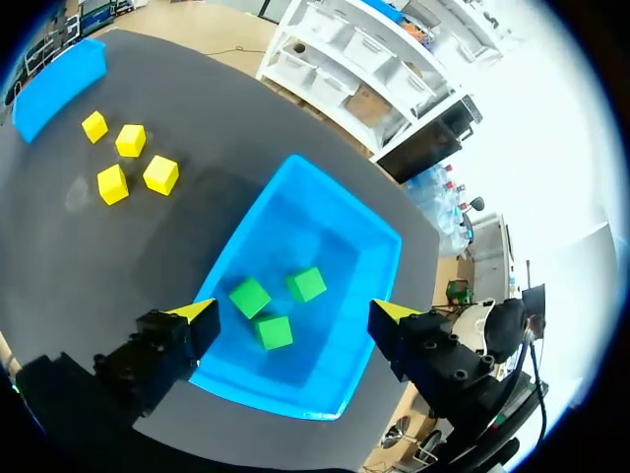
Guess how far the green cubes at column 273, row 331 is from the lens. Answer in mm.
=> around 176 millimeters
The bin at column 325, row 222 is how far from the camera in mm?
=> around 265 millimeters
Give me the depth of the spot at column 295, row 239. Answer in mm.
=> around 252 millimeters
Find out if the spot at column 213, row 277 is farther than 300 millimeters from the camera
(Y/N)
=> N
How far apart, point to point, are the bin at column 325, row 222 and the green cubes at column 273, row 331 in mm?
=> around 148 millimeters
